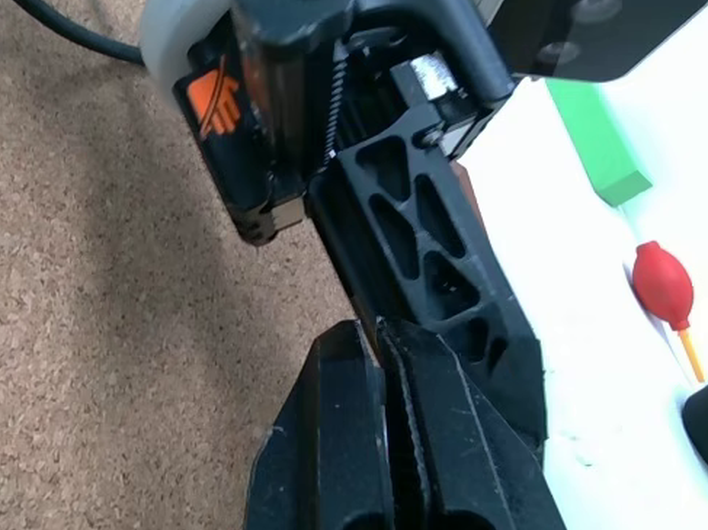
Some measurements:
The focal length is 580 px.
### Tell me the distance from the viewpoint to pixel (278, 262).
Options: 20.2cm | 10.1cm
20.2cm

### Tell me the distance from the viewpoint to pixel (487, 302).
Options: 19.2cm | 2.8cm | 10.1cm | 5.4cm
10.1cm

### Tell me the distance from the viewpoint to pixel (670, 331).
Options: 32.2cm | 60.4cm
60.4cm

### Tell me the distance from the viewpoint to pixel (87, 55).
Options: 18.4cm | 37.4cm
18.4cm

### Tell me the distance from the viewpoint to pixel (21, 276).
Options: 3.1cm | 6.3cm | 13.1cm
13.1cm

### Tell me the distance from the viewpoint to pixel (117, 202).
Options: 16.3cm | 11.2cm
16.3cm

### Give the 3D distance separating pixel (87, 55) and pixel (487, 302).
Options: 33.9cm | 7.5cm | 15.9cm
15.9cm

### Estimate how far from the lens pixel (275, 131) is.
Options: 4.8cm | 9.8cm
9.8cm

